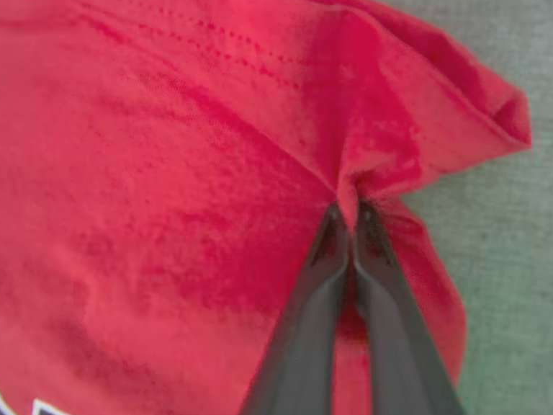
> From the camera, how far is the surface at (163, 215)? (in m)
roughly 0.12 m
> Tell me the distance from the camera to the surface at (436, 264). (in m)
roughly 0.09 m
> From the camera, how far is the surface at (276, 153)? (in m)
roughly 0.11 m
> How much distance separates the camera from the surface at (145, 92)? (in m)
roughly 0.12 m
